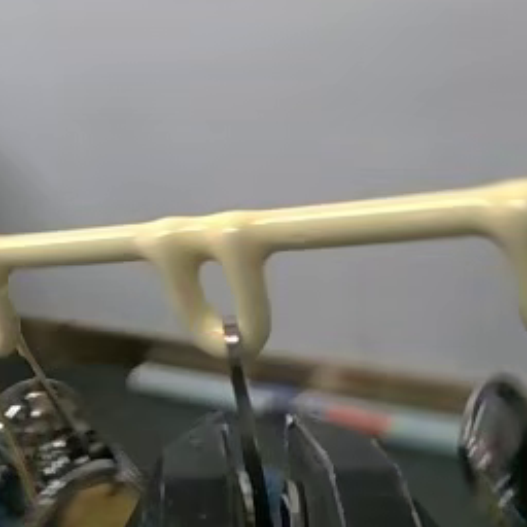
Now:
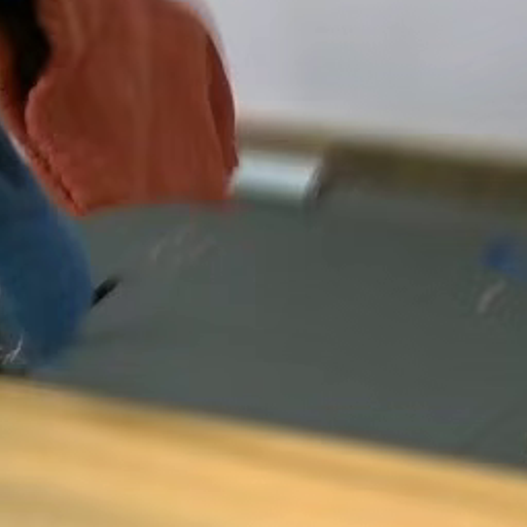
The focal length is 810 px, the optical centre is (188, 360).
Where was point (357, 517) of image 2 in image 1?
out of view
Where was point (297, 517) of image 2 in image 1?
out of view
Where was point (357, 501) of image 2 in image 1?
out of view
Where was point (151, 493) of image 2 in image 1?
out of view
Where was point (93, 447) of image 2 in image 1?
out of view
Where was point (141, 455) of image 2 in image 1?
out of view
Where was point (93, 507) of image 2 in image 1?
out of view
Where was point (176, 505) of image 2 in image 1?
out of view
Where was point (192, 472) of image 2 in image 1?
out of view
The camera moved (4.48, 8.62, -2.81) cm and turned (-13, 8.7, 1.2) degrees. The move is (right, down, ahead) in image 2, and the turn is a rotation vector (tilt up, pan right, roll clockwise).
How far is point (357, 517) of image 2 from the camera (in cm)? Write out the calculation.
Same point in image 1: out of view, so can't triangulate
Depth: about 27.7 cm
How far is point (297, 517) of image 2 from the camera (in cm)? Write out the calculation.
Same point in image 1: out of view, so can't triangulate
Depth: about 28.0 cm
